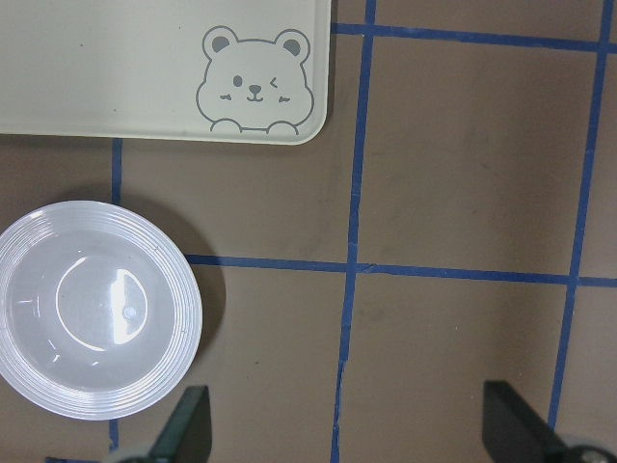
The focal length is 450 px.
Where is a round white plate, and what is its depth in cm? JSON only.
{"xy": [101, 301], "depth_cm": 46.7}
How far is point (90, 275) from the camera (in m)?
0.462
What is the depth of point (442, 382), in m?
0.492
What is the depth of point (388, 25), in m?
0.440
